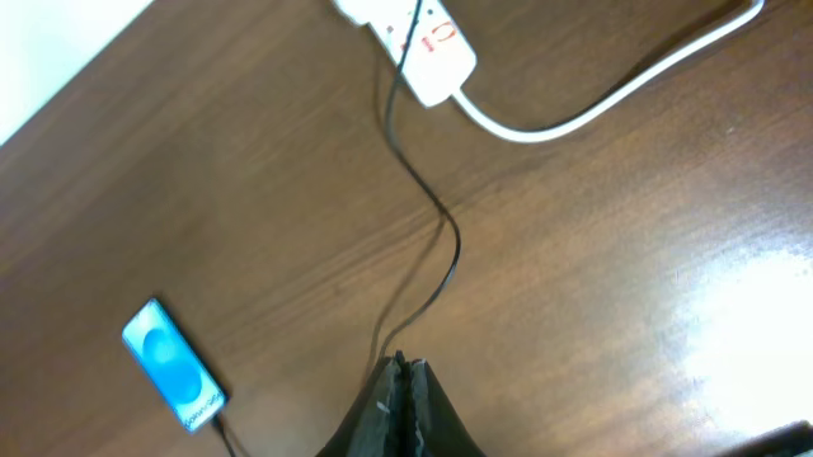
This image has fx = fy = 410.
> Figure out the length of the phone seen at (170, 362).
close to 15.8 centimeters
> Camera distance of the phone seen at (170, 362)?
Roughly 50.0 centimeters.
